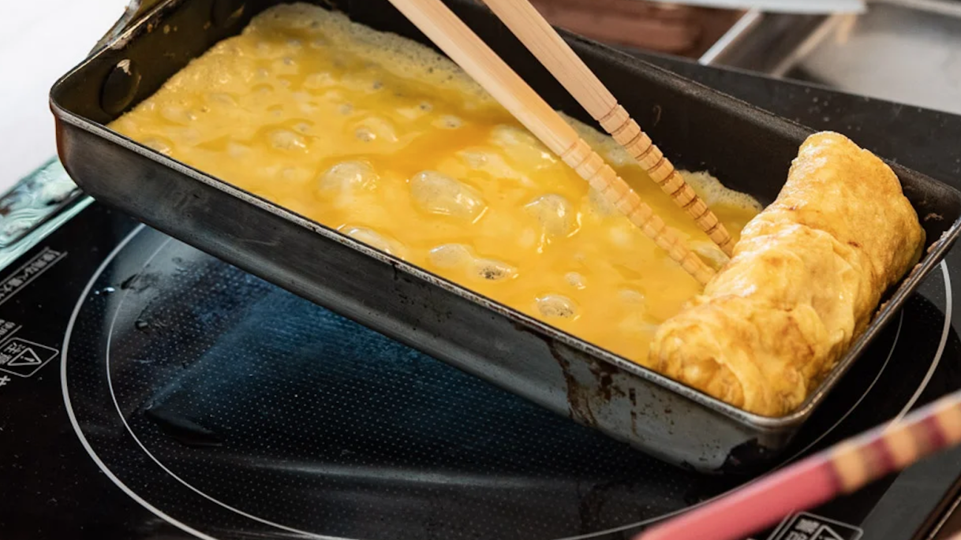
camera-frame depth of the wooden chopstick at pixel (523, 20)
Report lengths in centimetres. ~48.2 cm.
